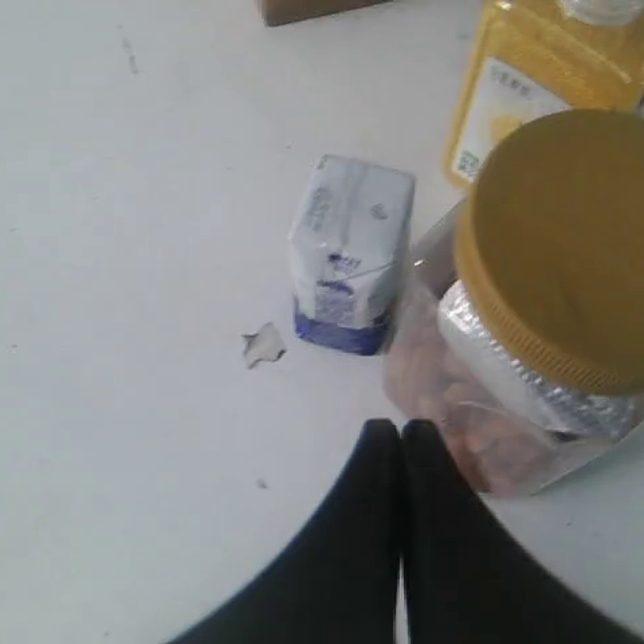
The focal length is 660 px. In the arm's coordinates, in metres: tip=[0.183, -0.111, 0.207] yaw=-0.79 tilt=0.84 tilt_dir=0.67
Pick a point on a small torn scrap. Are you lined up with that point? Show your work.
Small torn scrap: at (263, 348)
Going straight down, the gripper lands at: (337, 568)
Error right in the picture ≈ -0.042 m
Error up in the picture ≈ 0.102 m
Picture right, in the arm's axes = (cos(yaw), sin(yaw)) = (cos(-0.79), sin(-0.79)) = (0.704, -0.710)
Picture up, in the arm's axes = (-sin(yaw), cos(yaw)) = (0.710, 0.704)
Move = error right * picture right + error up * picture up = -0.042 * (0.704, -0.710) + 0.102 * (0.710, 0.704) = (0.043, 0.102) m
Target = tip + move = (0.183, -0.111) + (0.043, 0.102) = (0.226, -0.009) m
Length of the move = sqrt(0.043^2 + 0.102^2) = 0.111 m
Lined up (within 0.02 m)? 0.111 >= 0.02, so no
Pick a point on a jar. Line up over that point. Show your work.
Jar: at (591, 274)
Going straight down, the gripper lands at: (337, 568)
Error right in the picture ≈ 0.064 m
Error up in the picture ≈ 0.069 m
Picture right, in the arm's axes = (cos(yaw), sin(yaw)) = (cos(-0.79), sin(-0.79)) = (0.704, -0.710)
Picture up, in the arm's axes = (-sin(yaw), cos(yaw)) = (0.710, 0.704)
Move = error right * picture right + error up * picture up = 0.064 * (0.704, -0.710) + 0.069 * (0.710, 0.704) = (0.094, 0.003) m
Target = tip + move = (0.183, -0.111) + (0.094, 0.003) = (0.277, -0.108) m
Length of the move = sqrt(0.094^2 + 0.003^2) = 0.094 m
Lined up to begin with (within 0.02 m)? 0.094 >= 0.02, so no
